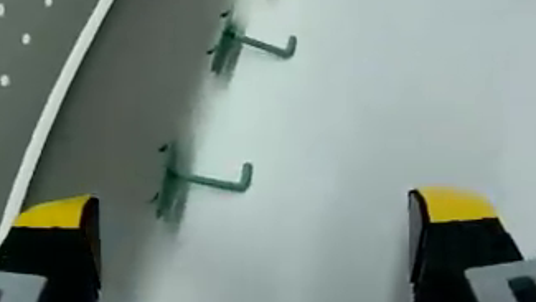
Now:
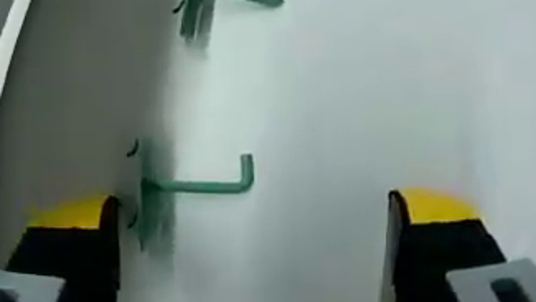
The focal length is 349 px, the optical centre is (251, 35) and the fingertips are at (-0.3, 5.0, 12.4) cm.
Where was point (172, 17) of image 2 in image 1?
[206, 56]
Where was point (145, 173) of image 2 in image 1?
[170, 165]
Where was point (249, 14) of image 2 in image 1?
[267, 60]
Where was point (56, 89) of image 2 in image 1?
[108, 97]
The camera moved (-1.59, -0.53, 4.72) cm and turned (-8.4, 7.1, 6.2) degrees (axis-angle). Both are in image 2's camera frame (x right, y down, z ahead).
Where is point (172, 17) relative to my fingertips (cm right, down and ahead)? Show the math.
Same point in image 1: (206, 56)
Lens distortion: too large to triangulate
Estimated depth ≈ 15.4 cm
Right of the camera = (x - centre x) × depth / focal length = (172 - 251) × 15.4 / 349 = -3.5 cm
Down from the camera = (y - centre y) × depth / focal length = (17 - 35) × 15.4 / 349 = -0.8 cm
Offset = (right, down, depth) - fingertips = (-3.5, -0.8, 15.4) - (-0.3, 5.0, 12.4) = (-3.2, -5.8, 3.0) cm
If I closed now, would that point be between the fingertips? no
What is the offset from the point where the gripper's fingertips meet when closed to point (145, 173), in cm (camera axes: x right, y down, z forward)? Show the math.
Same point in image 1: (170, 165)
Lens distortion: large, but it has little effect on this depth
Without the rotation = (170, 165) rotated by (8.4, -7.1, -6.2) degrees = (140, 123)
Parallax in y = 123 - 173 = -50 px
Pixels from centre = 123 - 35 = 88 px
Depth = (focal length × move down - pixels from centre × move ahead) / parallax = (349 × (-0.53) - 88 × 4.72) / (-50) = (-184.97 - 415.36) / (-50) = -600.33 / (-50) = 12.0 cm
Right of the camera ≈ -4.0 cm
Down from the camera ≈ 5.2 cm
Offset = (right, down, depth) - fingertips = (-4.0, 5.2, 12.0) - (-0.3, 5.0, 12.4) = (-3.7, 0.2, -0.4) cm
If I closed now, would that point be between the fingertips? maybe
